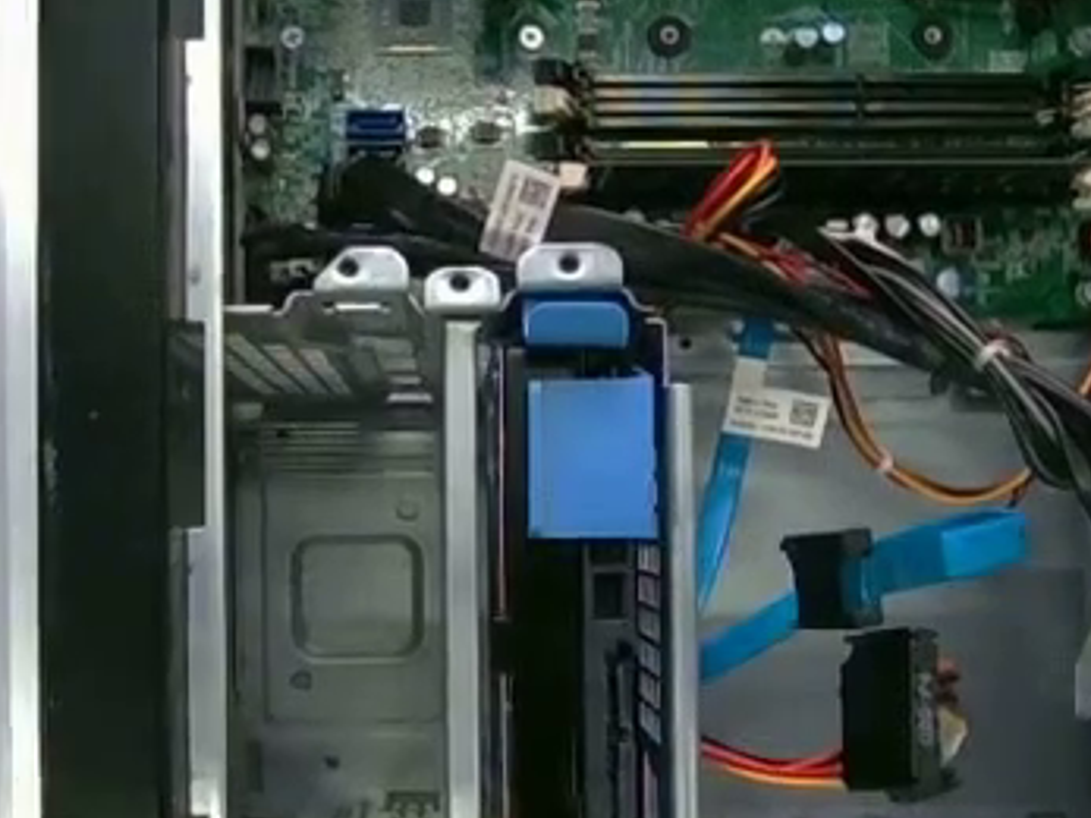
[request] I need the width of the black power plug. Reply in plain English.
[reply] Around 15mm across.
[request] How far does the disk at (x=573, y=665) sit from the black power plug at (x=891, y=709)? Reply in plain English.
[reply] Looks like 51mm.
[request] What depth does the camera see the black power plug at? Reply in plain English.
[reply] It's 187mm away.
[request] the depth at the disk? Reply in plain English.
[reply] I'd say 209mm.
